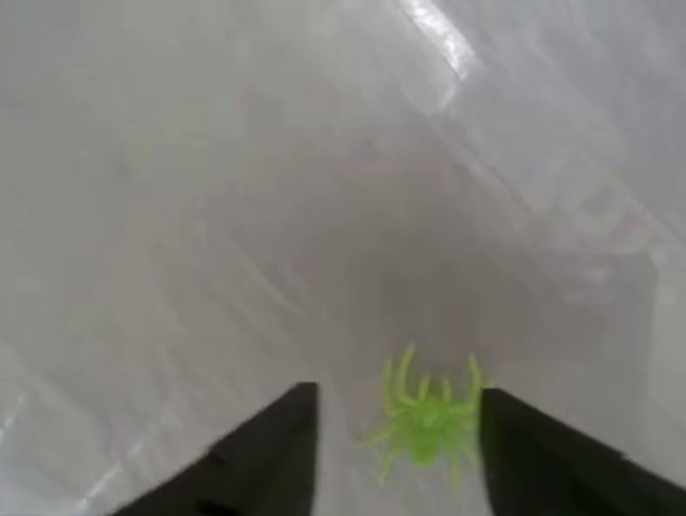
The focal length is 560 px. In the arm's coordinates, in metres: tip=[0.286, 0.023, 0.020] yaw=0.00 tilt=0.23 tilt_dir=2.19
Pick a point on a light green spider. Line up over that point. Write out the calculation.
Light green spider: pixel (428, 421)
Where the gripper would land: (410, 393)
Offset right in the picture ≈ 0.004 m
Offset up in the picture ≈ -0.006 m
Picture right, in the arm's axes = (cos(yaw), sin(yaw)) = (cos(0.00), sin(0.00)) = (1.000, 0.000)
Picture up, in the arm's axes = (-sin(yaw), cos(yaw)) = (0.000, 1.000)
Move = offset right × picture right + offset up × picture up = 0.004 × (1.000, 0.000) + (-0.006) × (0.000, 1.000) = (0.004, -0.006) m
Goal = tip + move = (0.286, 0.023) + (0.004, -0.006) = (0.290, 0.017) m
Distance to move = √(0.004² + (-0.006)²) = 0.007 m
Lined up to begin with (within 0.02 m)? 0.007 < 0.02, so yes
